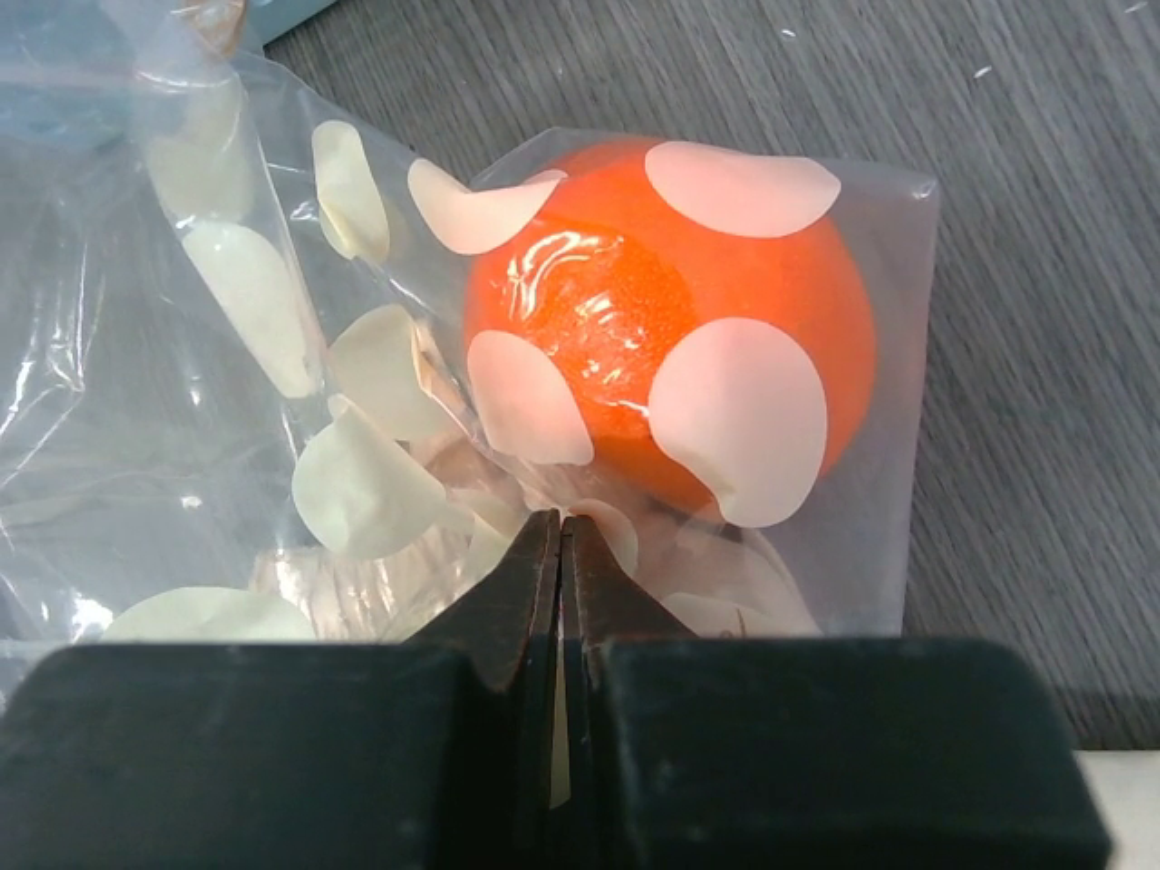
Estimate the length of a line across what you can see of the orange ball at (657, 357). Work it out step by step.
Physical size ≈ 3.9 cm
Opposite edges: (598, 460), (732, 232)
Size in pixels = √((732 − 598)² + (460 − 232)²) = 264 px
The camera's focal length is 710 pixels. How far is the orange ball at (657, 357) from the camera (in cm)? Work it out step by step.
Depth = focal length × physical size / size in pixels = 710 × 3.9 / 264 = 10.5 cm
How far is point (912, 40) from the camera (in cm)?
15.4
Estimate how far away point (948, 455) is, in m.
0.16
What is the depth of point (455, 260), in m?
0.12
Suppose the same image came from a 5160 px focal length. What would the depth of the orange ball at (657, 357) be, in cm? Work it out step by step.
Depth = focal length × physical size / size in pixels = 5160 × 3.9 / 264 = 76.2 cm
